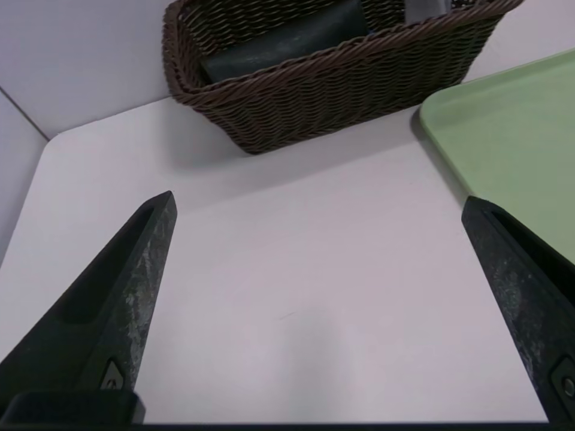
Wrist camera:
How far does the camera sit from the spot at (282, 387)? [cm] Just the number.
24.6
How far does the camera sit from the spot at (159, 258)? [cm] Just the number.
10.7
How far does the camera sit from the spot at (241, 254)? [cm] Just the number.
32.0
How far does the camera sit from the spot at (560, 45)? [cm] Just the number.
39.3
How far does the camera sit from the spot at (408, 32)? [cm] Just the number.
28.6
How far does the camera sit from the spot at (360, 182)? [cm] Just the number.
33.8
